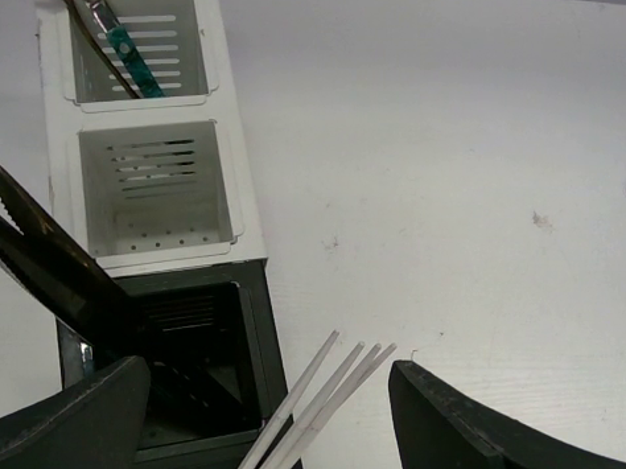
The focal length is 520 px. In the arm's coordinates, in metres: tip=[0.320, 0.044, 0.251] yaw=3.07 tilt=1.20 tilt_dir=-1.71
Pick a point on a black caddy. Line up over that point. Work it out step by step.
Black caddy: pixel (267, 370)
Where the gripper would land: (231, 427)
Error right in the picture ≈ 0.013 m
Error up in the picture ≈ 0.021 m
Picture right, in the arm's axes = (cos(yaw), sin(yaw)) = (cos(3.07), sin(3.07)) = (-0.997, 0.072)
Picture up, in the arm's axes = (-sin(yaw), cos(yaw)) = (-0.072, -0.997)
Move = error right × picture right + error up × picture up = 0.013 × (-0.997, 0.072) + 0.021 × (-0.072, -0.997) = (-0.014, -0.020) m
New position = tip + move = (0.320, 0.044) + (-0.014, -0.020) = (0.306, 0.024) m
Length of the move = √((-0.014)² + (-0.020)²) = 0.024 m
Lined up already (within 0.02 m)? 0.024 ≥ 0.02, so no
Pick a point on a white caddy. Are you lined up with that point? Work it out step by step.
White caddy: pixel (141, 114)
Where the gripper would land: (231, 427)
Error right in the picture ≈ -0.061 m
Error up in the picture ≈ 0.160 m
Picture right, in the arm's axes = (cos(yaw), sin(yaw)) = (cos(3.07), sin(3.07)) = (-0.997, 0.072)
Picture up, in the arm's axes = (-sin(yaw), cos(yaw)) = (-0.072, -0.997)
Move = error right × picture right + error up × picture up = -0.061 × (-0.997, 0.072) + 0.160 × (-0.072, -0.997) = (0.049, -0.164) m
New position = tip + move = (0.320, 0.044) + (0.049, -0.164) = (0.369, -0.120) m
Length of the move = √(0.049² + (-0.164)²) = 0.171 m
Lined up (within 0.02 m)? 0.171 ≥ 0.02, so no
